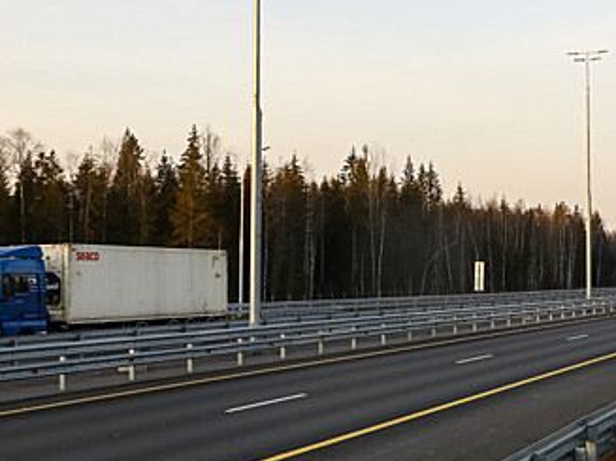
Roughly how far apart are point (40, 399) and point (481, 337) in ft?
72.1

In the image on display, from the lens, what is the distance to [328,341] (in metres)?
33.2

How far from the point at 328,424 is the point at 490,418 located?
9.23 ft

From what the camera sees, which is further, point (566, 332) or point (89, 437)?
point (566, 332)

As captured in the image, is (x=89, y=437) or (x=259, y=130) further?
(x=259, y=130)

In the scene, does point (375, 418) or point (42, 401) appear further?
point (42, 401)

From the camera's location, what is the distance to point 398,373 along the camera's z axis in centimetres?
2468

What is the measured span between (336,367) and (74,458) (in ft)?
43.2

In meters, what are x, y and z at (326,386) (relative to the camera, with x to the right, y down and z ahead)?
(0.44, 3.41, 21.89)

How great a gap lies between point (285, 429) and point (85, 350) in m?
8.35

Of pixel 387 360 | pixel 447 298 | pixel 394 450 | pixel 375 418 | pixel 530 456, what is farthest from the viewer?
pixel 447 298

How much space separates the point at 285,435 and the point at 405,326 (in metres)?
21.8

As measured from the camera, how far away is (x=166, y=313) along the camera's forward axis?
38.0m

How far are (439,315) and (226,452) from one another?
91.7ft

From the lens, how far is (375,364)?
27406 millimetres

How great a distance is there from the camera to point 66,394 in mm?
21294

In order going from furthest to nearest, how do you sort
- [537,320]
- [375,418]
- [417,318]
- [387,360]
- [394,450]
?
[537,320] → [417,318] → [387,360] → [375,418] → [394,450]

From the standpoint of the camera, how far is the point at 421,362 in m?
27.8

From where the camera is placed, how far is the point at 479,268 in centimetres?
5590

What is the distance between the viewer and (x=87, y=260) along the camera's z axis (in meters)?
34.2

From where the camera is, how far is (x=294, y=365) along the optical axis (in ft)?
89.0

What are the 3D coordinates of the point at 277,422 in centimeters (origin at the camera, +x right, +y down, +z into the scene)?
(-47, 318, 1675)

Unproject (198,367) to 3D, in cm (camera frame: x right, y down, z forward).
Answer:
(-284, 364, 2700)
